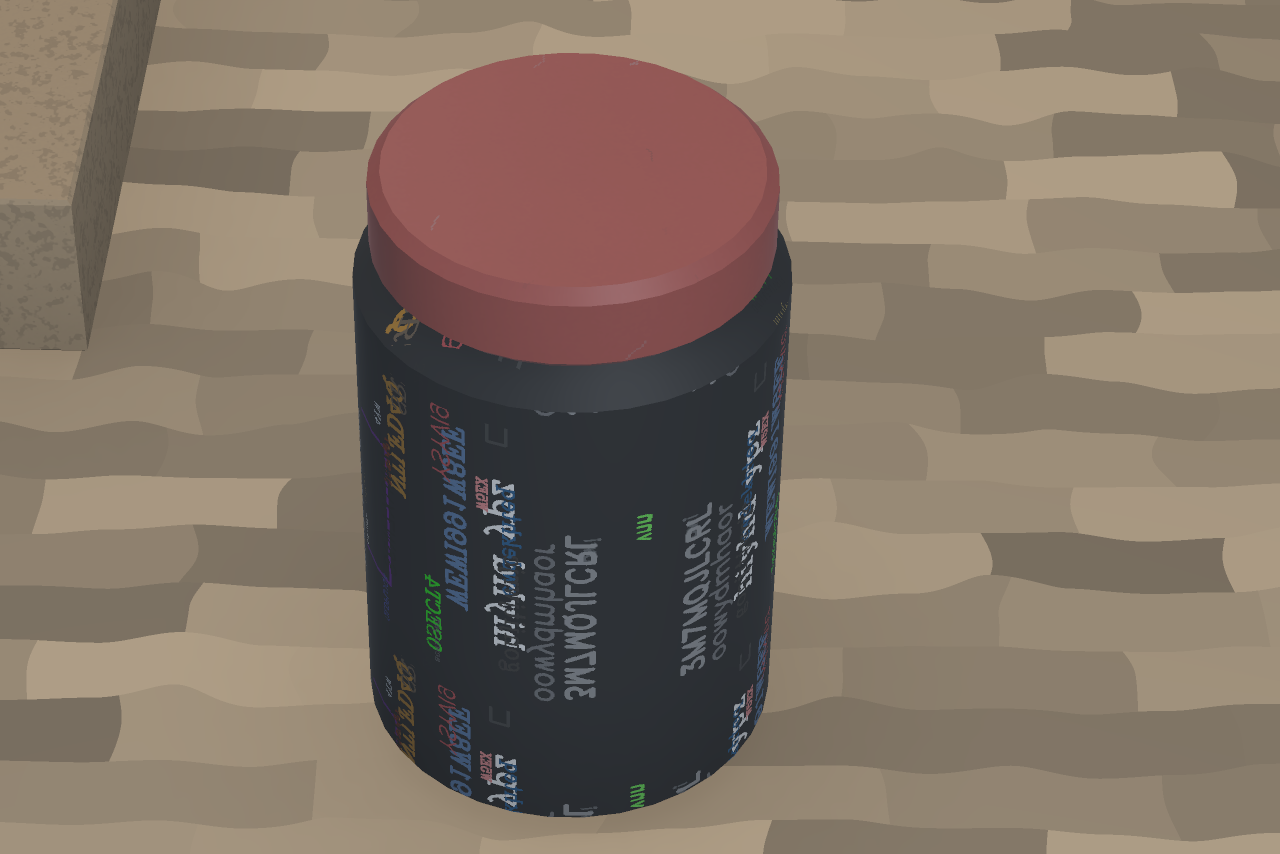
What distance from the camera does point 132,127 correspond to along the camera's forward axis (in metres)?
0.721

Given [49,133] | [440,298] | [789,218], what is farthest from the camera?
[789,218]

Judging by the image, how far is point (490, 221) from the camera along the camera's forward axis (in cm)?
51.8

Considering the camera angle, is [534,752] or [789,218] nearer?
[534,752]

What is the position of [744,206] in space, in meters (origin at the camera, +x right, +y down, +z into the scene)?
(0.016, -0.033, 0.522)

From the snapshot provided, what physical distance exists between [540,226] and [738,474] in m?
0.053

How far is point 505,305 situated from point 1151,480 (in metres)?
0.183

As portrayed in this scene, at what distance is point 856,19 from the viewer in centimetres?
75.9

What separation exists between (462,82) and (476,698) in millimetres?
98

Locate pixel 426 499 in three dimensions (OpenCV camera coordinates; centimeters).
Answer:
(-3.3, 1.1, 53.9)

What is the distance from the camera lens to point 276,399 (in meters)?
0.661

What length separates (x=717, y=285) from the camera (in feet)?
1.689

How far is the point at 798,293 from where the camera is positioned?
0.688 m

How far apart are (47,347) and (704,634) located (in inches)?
6.82

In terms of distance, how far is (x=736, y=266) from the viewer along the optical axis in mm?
516

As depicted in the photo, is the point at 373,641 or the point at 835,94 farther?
the point at 835,94

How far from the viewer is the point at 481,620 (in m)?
0.548

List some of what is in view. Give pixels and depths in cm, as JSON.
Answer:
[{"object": "jar", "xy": [571, 430], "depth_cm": 51.8}]
